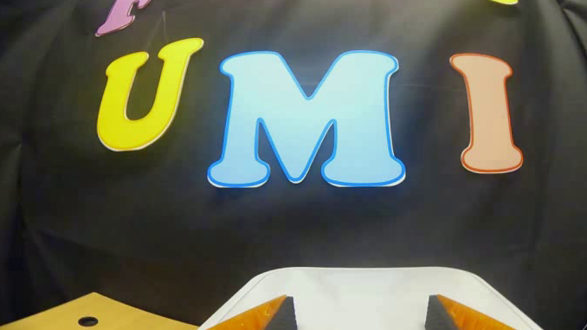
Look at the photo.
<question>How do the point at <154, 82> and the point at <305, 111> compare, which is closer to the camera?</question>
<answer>the point at <305, 111></answer>
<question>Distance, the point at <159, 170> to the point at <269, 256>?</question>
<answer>0.296 m</answer>
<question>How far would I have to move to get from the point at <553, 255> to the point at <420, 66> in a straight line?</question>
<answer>0.577 m</answer>
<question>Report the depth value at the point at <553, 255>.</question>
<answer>0.380 m</answer>
